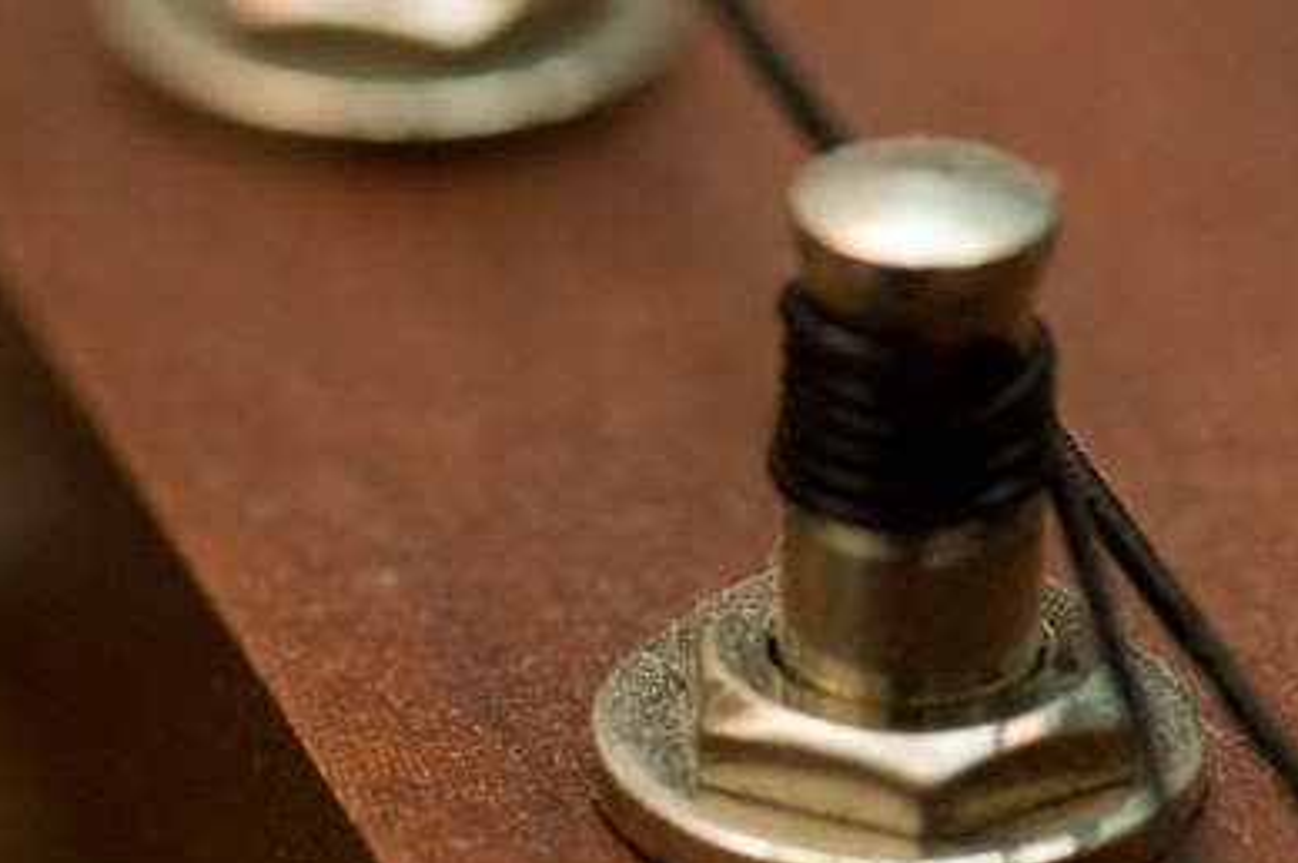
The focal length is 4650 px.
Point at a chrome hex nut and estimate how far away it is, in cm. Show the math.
Pixel: (898, 760)
Endpoints: (694, 714), (1129, 757)
Size in pixels = √((1129 - 694)² + (757 - 714)²) = 437 px
Real size ≈ 1.0 cm
Depth = focal length · real size / size in pixels = 4650 · 1.0 / 437 = 10.6 cm
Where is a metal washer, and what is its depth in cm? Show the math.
Pixel: (854, 854)
Endpoints: (593, 774), (1182, 827)
Size in pixels = √((1182 - 593)² + (827 - 774)²) = 591 px
Real size ≈ 1.4 cm
Depth = focal length · real size / size in pixels = 4650 · 1.4 / 591 = 11.0 cm
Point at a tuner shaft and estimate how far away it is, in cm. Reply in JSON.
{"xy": [901, 597], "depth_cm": 10.9}
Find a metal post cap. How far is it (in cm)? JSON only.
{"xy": [924, 239], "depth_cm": 10.5}
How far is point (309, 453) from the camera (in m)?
0.13
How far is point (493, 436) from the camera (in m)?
0.13
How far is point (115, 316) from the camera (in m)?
0.14
